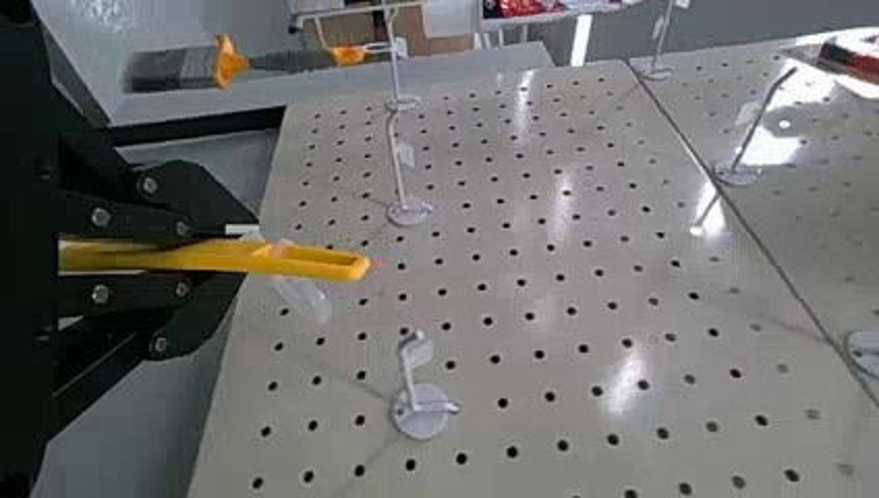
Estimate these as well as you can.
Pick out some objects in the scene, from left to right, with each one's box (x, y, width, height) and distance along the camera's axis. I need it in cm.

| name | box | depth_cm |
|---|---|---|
| white metal display hook | [392, 330, 68, 110] | 26.6 |
| white metal display hook | [639, 0, 37, 81] | 49.9 |
| white metal display hook | [713, 66, 85, 121] | 38.4 |

